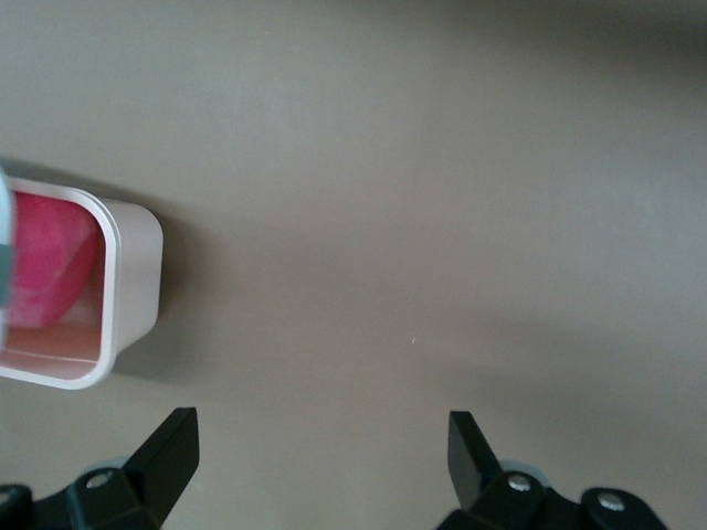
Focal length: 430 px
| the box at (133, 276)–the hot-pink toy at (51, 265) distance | 8.6 centimeters |
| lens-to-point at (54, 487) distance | 69.7 centimeters |
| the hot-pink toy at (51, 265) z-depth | 48.9 centimeters |
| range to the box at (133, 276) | 52.0 centimeters |
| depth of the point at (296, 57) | 54.3 centimeters |
